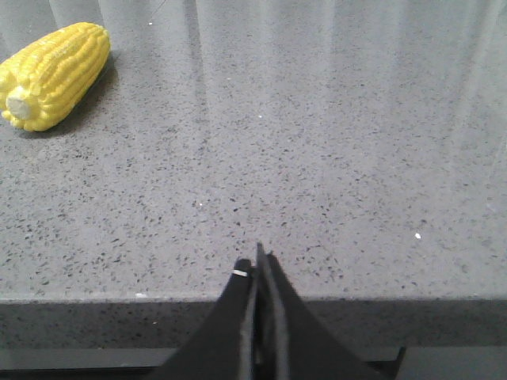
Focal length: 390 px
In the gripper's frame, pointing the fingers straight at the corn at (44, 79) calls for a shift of 5.6 in to the left and 1.6 in up.
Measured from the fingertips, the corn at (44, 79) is 8.9 in away.
